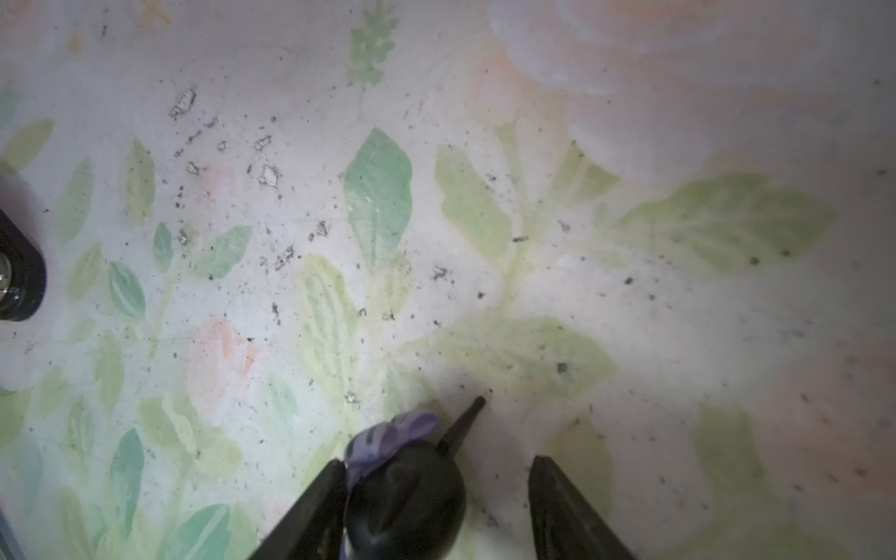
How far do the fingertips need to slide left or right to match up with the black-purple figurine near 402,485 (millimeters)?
left by 9 mm
